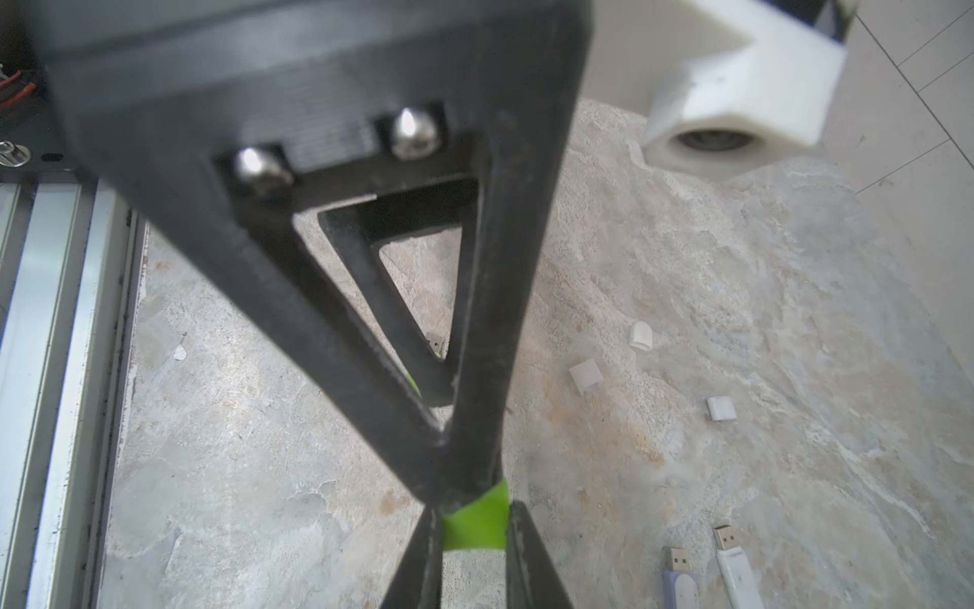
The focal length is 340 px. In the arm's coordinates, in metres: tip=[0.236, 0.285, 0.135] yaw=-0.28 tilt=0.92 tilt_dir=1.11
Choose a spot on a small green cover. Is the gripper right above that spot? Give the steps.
Small green cover: pixel (475, 521)
Going straight down, the gripper lands at: (475, 517)
Offset right in the picture ≈ -0.003 m
Offset up in the picture ≈ -0.001 m
Picture right, in the arm's axes = (cos(yaw), sin(yaw)) = (cos(-0.28), sin(-0.28)) = (0.961, -0.276)
Picture up, in the arm's axes = (-sin(yaw), cos(yaw)) = (0.276, 0.961)
Move = offset right · picture right + offset up · picture up = -0.003 · (0.961, -0.276) + (-0.001) · (0.276, 0.961) = (-0.003, 0.000) m
Target = tip + move = (0.236, 0.285) + (-0.003, 0.000) = (0.233, 0.285) m
Length of the move = √((-0.003)² + 0.000²) = 0.003 m
Lined up (within 0.02 m)? 0.003 < 0.02, so yes
